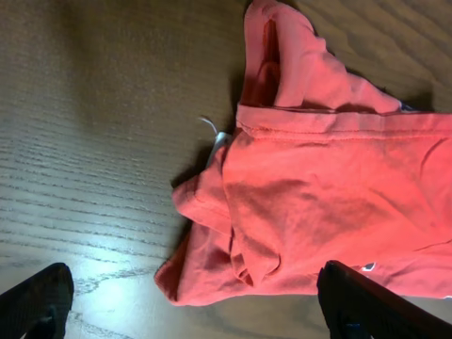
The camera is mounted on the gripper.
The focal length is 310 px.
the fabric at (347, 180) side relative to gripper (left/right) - right
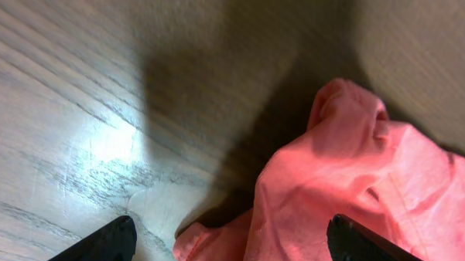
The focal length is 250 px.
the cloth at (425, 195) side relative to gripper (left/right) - right
